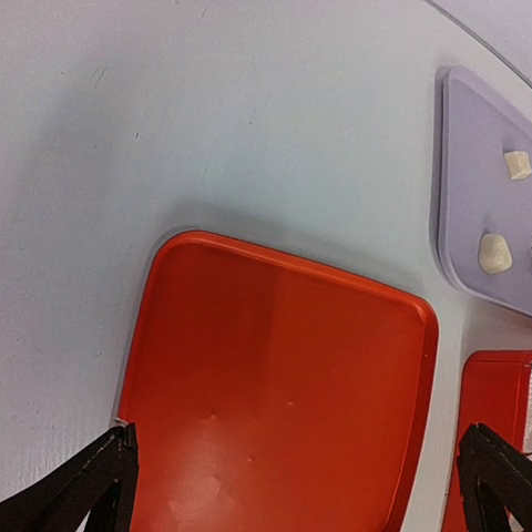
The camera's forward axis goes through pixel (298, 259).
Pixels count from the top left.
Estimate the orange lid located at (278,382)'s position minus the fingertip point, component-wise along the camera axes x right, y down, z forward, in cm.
(-1.1, 1.4, 10.4)
